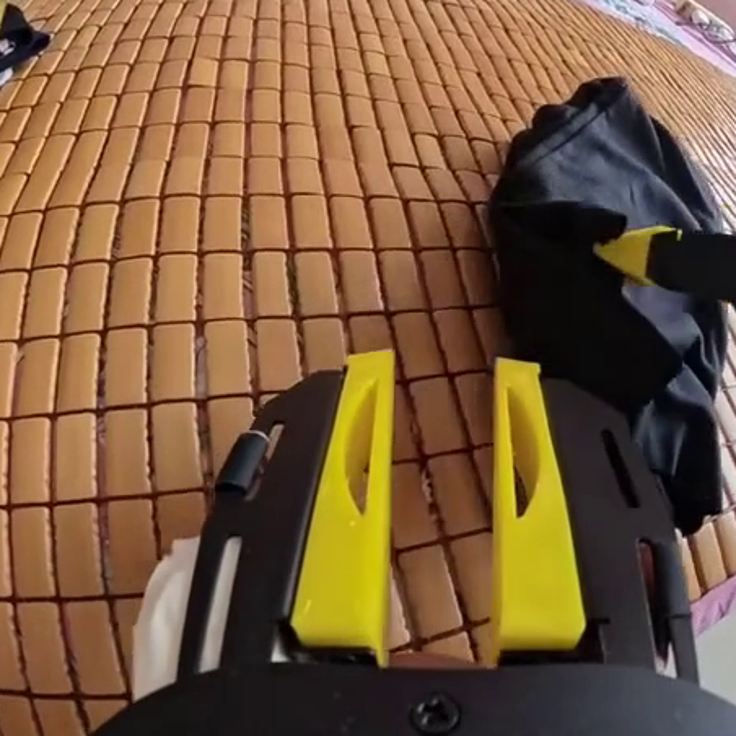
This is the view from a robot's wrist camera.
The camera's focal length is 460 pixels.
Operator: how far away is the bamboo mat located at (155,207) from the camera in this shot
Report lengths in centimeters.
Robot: It's about 26.5 centimeters away.
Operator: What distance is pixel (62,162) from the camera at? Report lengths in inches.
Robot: Around 10.7 inches.
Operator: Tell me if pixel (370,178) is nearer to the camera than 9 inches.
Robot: No
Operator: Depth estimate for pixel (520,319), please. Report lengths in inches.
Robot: Roughly 10.0 inches.
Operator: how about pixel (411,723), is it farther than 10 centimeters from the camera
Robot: No
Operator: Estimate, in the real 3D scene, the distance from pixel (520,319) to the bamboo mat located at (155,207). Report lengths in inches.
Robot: About 9.2 inches.
